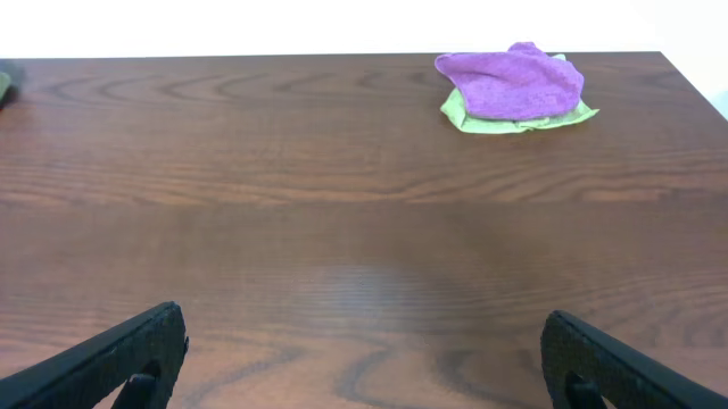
Q1. Which one is closer to the lens, the spot at (71, 213) or the spot at (689, 312), in this image?
A1. The spot at (689, 312) is closer to the camera.

Q2. the depth at the spot at (245, 39)? In millimetres, please.
A2. Somewhere near 683 mm.

Q3. Work out how far the spot at (539, 126) is from the camera's viewpoint. In millimetres, please.
A3. The camera is 536 mm from the spot at (539, 126).

Q4. How far is the spot at (340, 200) from where the picture was taken? In millimetres, please.
A4. Approximately 465 mm.

Q5. Looking at this photo, what's the depth of the spot at (138, 350)? In millimetres, please.
A5. Somewhere near 75 mm.

Q6. At what distance from the camera does the spot at (464, 319) appear? In millimetres, please.
A6. Its depth is about 370 mm.

Q7. What is the distance between the spot at (464, 319) and the spot at (340, 200), measured point to point? In millimetres, please.
A7. I'd say 201 mm.

